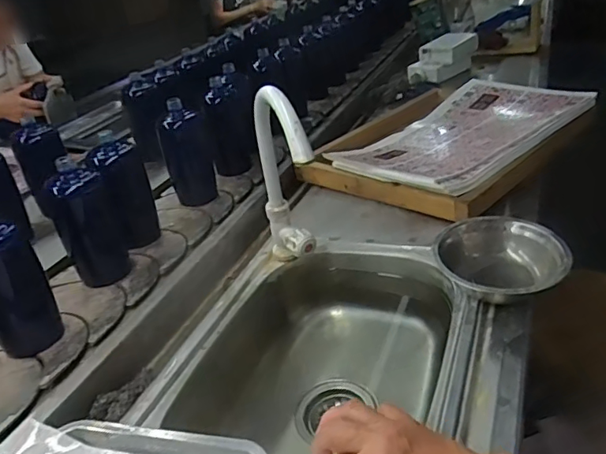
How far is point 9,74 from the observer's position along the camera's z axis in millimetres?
1625

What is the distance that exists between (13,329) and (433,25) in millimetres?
1830

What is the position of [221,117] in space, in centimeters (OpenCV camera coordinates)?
(-16.5, -22.4, 107.6)

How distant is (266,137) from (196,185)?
0.976ft

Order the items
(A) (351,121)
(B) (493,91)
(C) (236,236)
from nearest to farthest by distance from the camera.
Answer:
(C) (236,236) < (B) (493,91) < (A) (351,121)

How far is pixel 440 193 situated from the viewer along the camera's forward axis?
2.713ft

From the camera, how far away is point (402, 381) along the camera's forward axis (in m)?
0.745

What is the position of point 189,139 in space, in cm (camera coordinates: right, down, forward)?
(-20.6, -15.9, 96.9)

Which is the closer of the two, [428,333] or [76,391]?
[76,391]

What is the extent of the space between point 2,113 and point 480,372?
1473mm

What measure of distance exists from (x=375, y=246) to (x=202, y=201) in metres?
0.354

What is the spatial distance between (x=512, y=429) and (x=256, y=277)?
17.13 inches

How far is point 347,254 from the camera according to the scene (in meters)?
0.816

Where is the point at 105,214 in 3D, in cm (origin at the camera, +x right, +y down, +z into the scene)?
(-28.8, -1.8, 78.1)

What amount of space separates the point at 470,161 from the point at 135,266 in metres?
0.584

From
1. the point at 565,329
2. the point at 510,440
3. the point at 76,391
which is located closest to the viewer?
the point at 510,440

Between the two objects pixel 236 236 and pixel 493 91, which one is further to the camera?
pixel 493 91

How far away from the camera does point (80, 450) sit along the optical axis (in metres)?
0.540

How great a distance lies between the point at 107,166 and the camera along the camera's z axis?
822mm

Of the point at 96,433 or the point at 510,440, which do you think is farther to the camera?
the point at 96,433

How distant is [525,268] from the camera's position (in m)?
0.676

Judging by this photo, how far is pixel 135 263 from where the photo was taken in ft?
2.766

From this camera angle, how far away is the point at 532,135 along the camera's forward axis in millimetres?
943
